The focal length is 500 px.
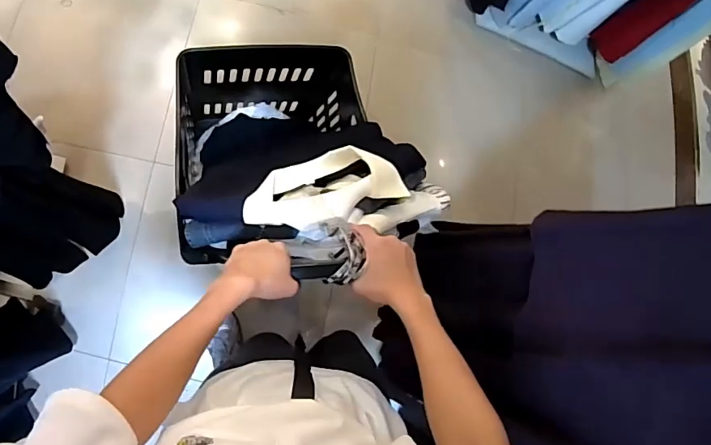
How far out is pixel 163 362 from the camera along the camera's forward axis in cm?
43.0

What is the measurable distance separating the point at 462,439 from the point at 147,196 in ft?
3.84

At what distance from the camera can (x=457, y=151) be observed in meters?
1.72

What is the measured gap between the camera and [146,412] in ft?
1.30

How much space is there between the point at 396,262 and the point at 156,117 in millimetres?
1038

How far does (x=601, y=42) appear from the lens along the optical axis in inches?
65.82

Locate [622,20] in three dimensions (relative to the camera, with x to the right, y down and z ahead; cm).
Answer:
(103.3, -72.7, 153.9)

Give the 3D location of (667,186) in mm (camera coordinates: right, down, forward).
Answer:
(1513, -186, 2023)

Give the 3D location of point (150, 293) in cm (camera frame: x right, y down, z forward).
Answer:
(-55.0, 19.3, 125.4)

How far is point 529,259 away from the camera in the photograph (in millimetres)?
806

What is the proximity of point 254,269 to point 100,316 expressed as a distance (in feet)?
3.10

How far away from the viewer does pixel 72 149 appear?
126.3 centimetres

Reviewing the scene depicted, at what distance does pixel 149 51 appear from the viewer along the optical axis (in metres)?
1.39

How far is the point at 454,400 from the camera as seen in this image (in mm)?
468

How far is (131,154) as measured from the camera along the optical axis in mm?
1335

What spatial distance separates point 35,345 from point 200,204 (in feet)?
2.22
